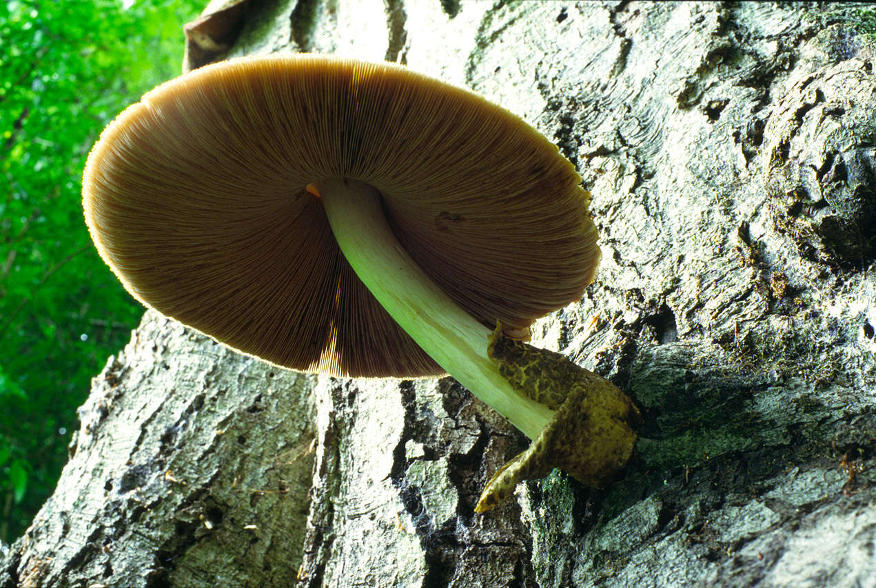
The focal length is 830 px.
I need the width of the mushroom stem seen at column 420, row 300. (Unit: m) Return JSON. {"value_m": 0.014}
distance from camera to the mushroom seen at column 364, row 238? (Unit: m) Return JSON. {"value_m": 0.231}
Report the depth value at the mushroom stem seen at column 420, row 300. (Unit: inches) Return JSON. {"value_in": 8.7}
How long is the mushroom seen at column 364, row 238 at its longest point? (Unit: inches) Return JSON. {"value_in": 6.1}
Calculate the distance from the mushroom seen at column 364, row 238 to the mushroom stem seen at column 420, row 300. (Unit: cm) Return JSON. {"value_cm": 2.6}
